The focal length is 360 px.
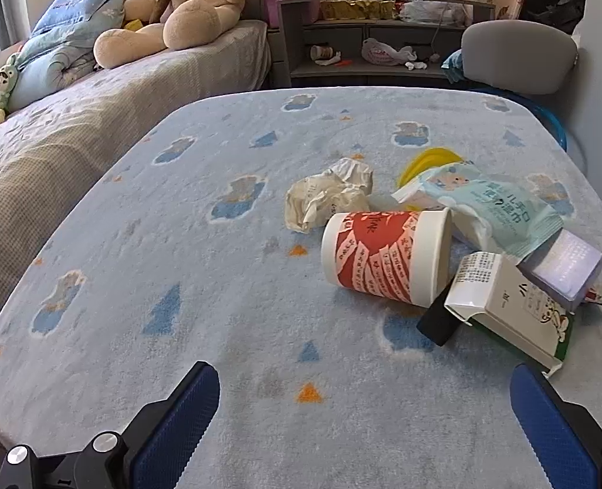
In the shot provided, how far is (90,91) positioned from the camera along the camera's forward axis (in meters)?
0.839

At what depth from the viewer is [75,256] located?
0.359 m

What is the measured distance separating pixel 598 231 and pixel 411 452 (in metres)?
0.294

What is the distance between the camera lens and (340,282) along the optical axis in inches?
9.80

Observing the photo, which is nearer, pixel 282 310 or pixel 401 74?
pixel 282 310

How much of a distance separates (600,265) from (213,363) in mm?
272

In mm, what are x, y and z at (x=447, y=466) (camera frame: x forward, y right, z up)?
(157, 76, -121)

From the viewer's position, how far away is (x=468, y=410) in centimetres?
17.9

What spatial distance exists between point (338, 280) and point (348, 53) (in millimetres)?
1507

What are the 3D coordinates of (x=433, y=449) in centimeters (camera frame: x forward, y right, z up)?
(16.6, 7.0, -11.4)

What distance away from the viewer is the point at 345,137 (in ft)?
1.529

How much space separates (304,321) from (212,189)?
224 mm

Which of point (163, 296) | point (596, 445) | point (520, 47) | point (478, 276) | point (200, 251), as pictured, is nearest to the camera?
point (596, 445)

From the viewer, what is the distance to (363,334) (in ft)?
0.769

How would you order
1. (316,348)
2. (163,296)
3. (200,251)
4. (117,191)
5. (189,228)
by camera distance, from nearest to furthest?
(316,348), (163,296), (200,251), (189,228), (117,191)

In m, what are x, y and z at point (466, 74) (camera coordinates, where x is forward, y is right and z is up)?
(0.922, 0.472, 0.527)

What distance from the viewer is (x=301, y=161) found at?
430mm

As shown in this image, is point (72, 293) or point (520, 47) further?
point (520, 47)

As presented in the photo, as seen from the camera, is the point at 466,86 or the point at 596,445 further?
the point at 466,86

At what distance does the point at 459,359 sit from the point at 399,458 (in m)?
0.077

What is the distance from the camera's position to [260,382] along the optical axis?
8.59 inches

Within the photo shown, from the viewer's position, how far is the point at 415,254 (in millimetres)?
205

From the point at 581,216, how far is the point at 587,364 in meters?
0.191
